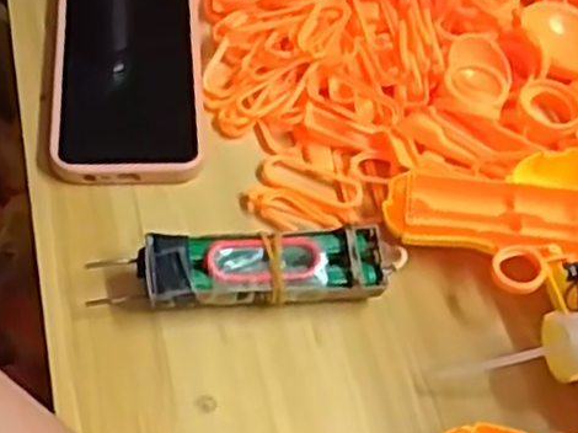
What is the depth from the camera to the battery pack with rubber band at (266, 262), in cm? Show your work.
Opposite edges: (87, 268), (406, 256)
Actual size across the view: about 15.0 cm
Size in pixels = sqrt((406 - 87)^2 + (268 - 256)^2) = 319 px
Focal length: about 890 px
Depth = focal length * actual size / size in pixels = 890 * 15.0 / 319 = 41.8 cm
